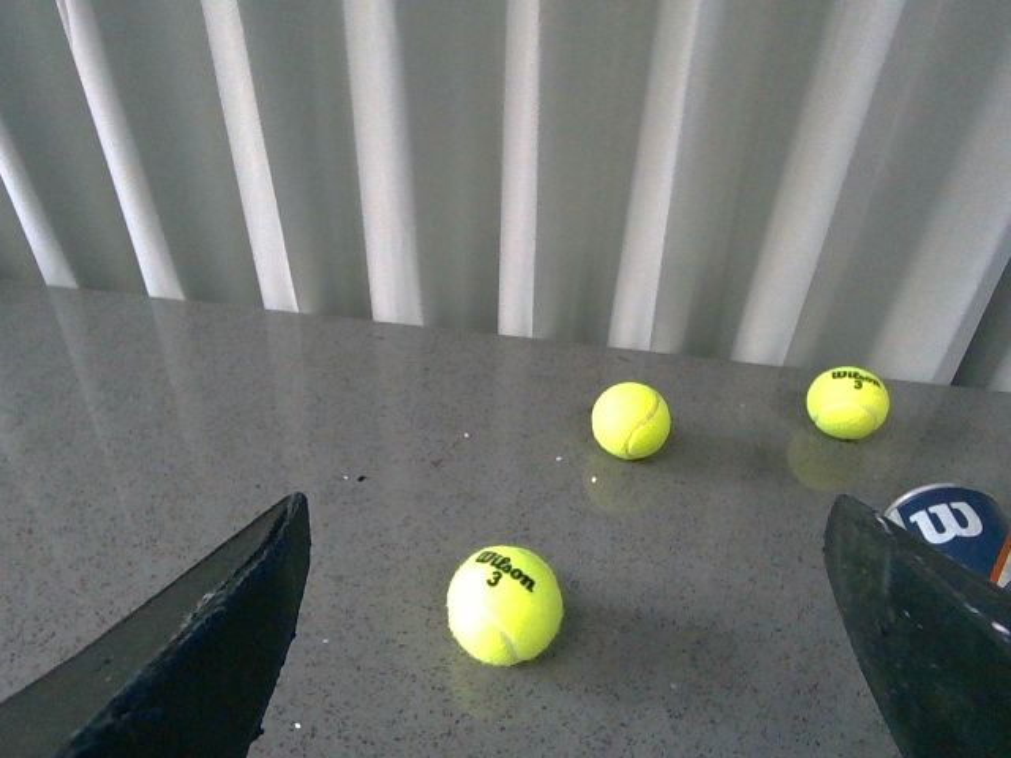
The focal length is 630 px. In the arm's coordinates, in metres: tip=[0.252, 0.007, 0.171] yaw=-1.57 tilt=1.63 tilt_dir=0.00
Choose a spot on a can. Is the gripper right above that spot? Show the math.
Can: pixel (959, 520)
Where the gripper would land: below the picture
Error right in the picture ≈ 0.252 m
Error up in the picture ≈ 0.199 m
Picture right, in the arm's axes = (cos(yaw), sin(yaw)) = (cos(-1.57), sin(-1.57)) = (0.001, -1.000)
Picture up, in the arm's axes = (-sin(yaw), cos(yaw)) = (1.000, 0.001)
Move = error right × picture right + error up × picture up = 0.252 × (0.001, -1.000) + 0.199 × (1.000, 0.001) = (0.199, -0.252) m
Goal = tip + move = (0.252, 0.007) + (0.199, -0.252) = (0.451, -0.245) m
Length of the move = √(0.199² + (-0.252)²) = 0.321 m
Lined up (within 0.02 m)? 0.321 ≥ 0.02, so no
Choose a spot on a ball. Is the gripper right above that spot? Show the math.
Ball: pixel (503, 599)
Where the gripper would land: below the picture
Error right in the picture ≈ -0.004 m
Error up in the picture ≈ 0.182 m
Picture right, in the arm's axes = (cos(yaw), sin(yaw)) = (cos(-1.57), sin(-1.57)) = (0.001, -1.000)
Picture up, in the arm's axes = (-sin(yaw), cos(yaw)) = (1.000, 0.001)
Move = error right × picture right + error up × picture up = -0.004 × (0.001, -1.000) + 0.182 × (1.000, 0.001) = (0.182, 0.004) m
Goal = tip + move = (0.252, 0.007) + (0.182, 0.004) = (0.434, 0.011) m
Length of the move = √(0.182² + 0.004²) = 0.182 m
Lined up (within 0.02 m)? 0.182 ≥ 0.02, so no
